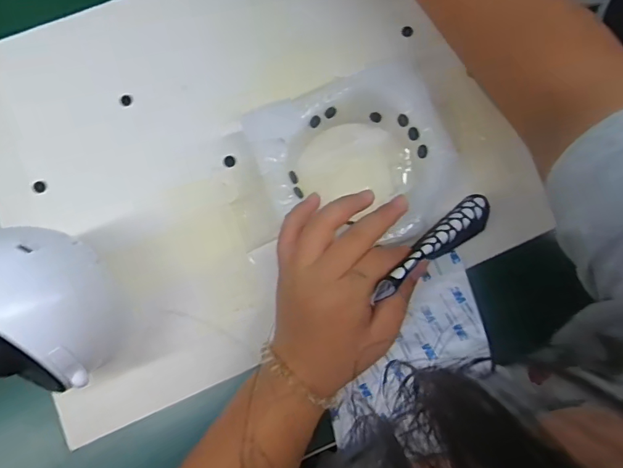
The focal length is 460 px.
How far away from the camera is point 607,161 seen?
0.247 meters

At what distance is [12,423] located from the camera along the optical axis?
350mm

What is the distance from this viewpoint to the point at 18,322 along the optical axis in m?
0.252

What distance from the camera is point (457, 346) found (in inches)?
13.41

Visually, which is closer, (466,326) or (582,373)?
(582,373)

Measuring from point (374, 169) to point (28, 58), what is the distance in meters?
0.306

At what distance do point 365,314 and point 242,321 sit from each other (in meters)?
0.140

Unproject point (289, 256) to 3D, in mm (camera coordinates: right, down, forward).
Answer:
(-14, 14, 289)

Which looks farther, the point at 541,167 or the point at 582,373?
the point at 541,167

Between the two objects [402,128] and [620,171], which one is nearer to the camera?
[620,171]

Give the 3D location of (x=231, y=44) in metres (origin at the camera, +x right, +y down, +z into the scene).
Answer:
(-0.074, -0.173, 0.424)

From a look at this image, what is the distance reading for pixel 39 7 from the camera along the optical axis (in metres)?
0.963

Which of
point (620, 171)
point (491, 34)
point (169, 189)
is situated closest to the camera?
point (620, 171)

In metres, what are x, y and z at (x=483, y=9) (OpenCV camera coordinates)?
(0.115, -0.149, 0.309)

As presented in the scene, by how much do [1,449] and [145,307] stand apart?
145mm

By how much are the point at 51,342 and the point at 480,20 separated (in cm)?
33.7

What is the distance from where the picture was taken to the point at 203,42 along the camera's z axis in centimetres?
41.9

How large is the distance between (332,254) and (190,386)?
184 mm

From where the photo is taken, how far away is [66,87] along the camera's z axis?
39.6cm

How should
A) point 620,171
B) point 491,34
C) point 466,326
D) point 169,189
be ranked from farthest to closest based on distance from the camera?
point 169,189 → point 466,326 → point 491,34 → point 620,171

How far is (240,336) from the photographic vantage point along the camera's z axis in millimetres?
376

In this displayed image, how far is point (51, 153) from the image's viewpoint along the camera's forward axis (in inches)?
15.33

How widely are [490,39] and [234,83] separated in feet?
0.704
